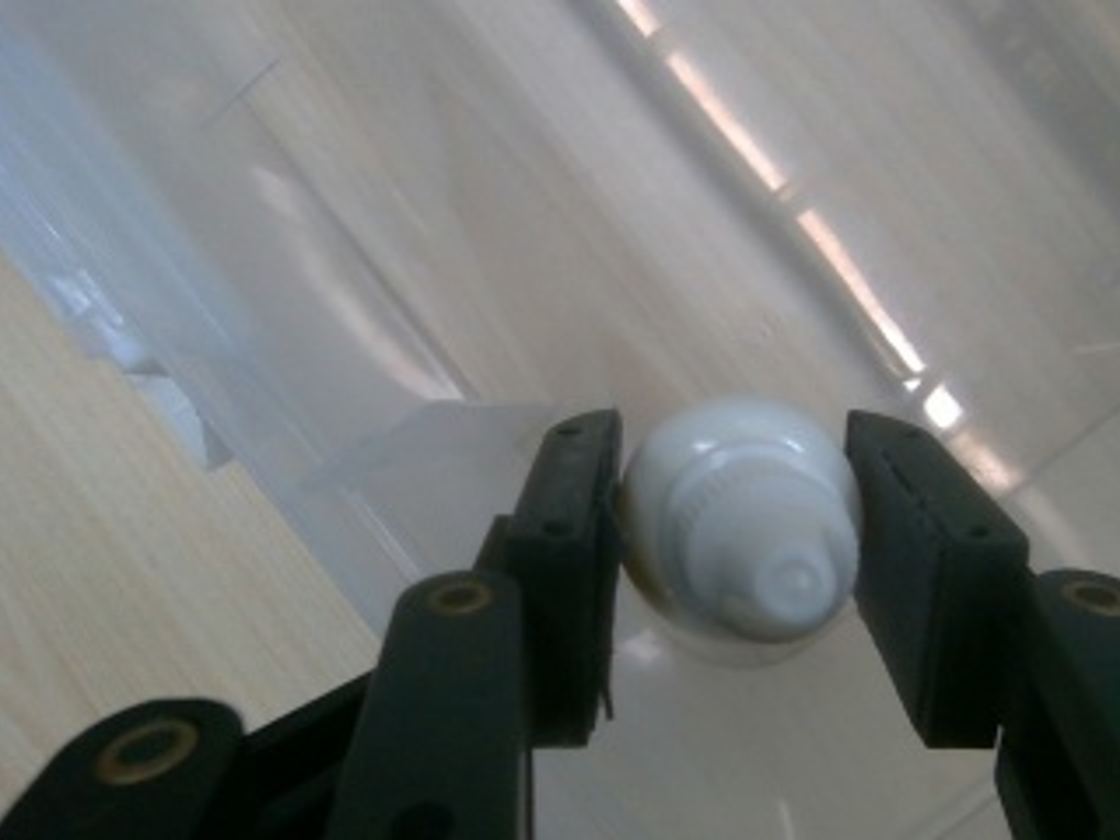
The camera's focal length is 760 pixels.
**Would you mind estimating how wide the small white bottle is (inches)? Digits only.**
1.1

